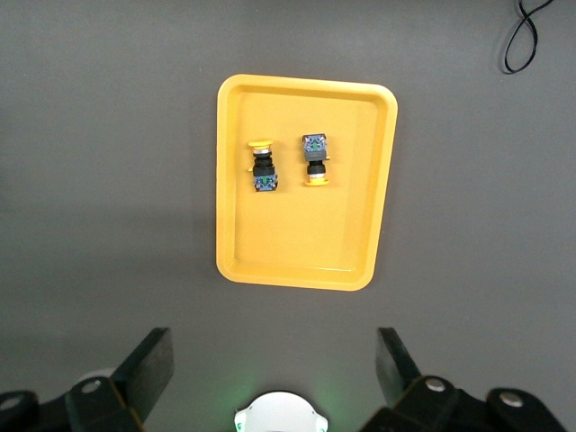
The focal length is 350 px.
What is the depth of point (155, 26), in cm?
51.5
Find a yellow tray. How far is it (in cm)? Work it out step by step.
Pixel: (297, 253)
Endpoints: (292, 287), (309, 79)
Apparent size = √((309 - 292)² + (287 - 79)²) = 209 px
True size ≈ 33.6 cm
Distance = focal length × true size / apparent size = 350 × 33.6 / 209 = 56.3 cm
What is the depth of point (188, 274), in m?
0.630
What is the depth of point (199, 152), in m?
0.566
